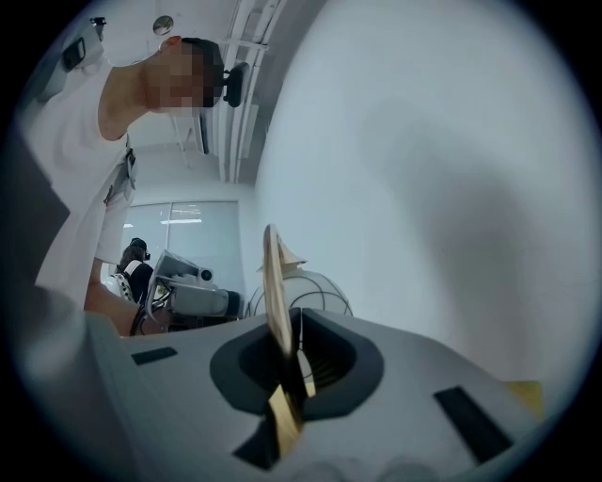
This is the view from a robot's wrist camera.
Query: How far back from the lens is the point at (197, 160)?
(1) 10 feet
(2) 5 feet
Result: (2)
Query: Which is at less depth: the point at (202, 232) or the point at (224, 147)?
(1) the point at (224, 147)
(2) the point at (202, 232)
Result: (1)
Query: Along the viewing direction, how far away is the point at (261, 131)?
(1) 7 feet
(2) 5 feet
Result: (2)
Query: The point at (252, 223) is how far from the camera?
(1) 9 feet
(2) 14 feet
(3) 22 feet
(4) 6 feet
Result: (4)
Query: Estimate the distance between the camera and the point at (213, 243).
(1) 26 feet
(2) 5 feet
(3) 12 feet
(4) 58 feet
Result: (2)
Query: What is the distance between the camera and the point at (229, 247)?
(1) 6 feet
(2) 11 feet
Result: (1)
